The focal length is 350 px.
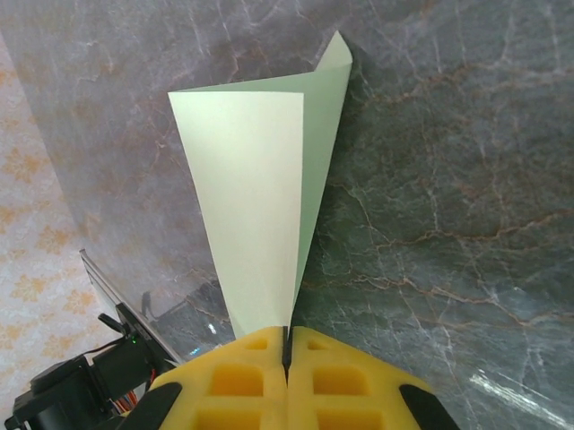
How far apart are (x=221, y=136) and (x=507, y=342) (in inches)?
4.23

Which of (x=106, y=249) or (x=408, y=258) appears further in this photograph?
(x=106, y=249)

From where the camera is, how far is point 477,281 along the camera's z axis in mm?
95

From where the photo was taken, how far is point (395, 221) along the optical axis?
0.108m

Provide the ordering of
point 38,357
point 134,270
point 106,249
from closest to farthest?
1. point 134,270
2. point 106,249
3. point 38,357

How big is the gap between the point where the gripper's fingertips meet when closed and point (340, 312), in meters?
0.055

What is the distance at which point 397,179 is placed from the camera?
0.102 meters

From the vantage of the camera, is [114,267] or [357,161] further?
[114,267]

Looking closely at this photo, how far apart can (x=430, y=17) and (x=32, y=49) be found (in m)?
0.452

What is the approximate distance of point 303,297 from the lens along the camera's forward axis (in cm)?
16.0

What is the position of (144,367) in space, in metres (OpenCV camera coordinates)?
(-0.185, 0.198, 0.442)

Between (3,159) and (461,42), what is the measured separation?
2.301 feet

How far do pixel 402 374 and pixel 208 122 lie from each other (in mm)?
98

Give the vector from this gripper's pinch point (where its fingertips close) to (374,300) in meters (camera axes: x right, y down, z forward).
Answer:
(0.030, -0.003, 0.033)

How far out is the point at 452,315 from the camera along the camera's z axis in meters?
0.105

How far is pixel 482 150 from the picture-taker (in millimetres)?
82

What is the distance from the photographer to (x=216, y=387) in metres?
0.069

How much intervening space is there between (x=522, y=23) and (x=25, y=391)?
35.50 inches

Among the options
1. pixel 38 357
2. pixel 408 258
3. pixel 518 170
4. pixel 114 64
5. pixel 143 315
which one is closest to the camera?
pixel 518 170

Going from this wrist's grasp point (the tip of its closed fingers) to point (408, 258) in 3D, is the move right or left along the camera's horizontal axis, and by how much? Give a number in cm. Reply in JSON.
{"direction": "right", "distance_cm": 3.6}

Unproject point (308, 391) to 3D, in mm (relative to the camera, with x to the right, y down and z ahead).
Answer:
(3, 32, 62)

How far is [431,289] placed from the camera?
0.350 ft

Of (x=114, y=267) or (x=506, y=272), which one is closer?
(x=506, y=272)

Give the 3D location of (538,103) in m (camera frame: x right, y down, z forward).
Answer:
(0.051, -0.022, 0.071)

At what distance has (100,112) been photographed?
28.2 centimetres

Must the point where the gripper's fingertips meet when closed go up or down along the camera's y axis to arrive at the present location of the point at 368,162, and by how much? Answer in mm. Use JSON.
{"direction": "up", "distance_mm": 50}

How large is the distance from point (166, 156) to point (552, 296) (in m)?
0.201
